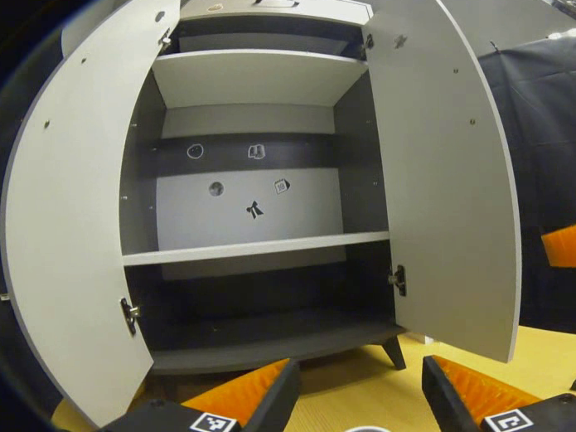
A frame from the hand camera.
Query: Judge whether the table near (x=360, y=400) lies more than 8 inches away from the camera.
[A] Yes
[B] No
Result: [A]
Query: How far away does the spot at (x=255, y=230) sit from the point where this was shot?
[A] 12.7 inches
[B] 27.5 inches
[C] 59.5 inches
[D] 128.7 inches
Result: [B]
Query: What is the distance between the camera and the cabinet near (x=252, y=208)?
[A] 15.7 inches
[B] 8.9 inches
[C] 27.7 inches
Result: [C]
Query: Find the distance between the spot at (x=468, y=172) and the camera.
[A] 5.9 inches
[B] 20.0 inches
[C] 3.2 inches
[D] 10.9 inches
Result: [D]
